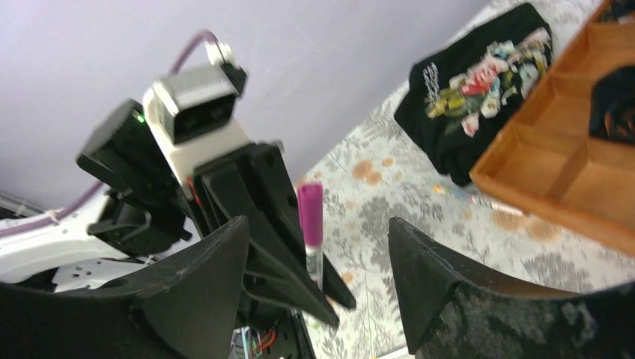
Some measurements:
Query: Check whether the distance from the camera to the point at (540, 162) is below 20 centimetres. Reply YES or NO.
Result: NO
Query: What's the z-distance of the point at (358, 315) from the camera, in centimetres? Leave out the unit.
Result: 47.3
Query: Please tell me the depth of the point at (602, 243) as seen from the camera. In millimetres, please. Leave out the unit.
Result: 333
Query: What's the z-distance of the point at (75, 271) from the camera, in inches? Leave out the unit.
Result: 16.5
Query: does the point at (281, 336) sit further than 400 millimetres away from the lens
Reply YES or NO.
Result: YES
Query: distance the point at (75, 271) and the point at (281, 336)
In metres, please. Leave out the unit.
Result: 0.310
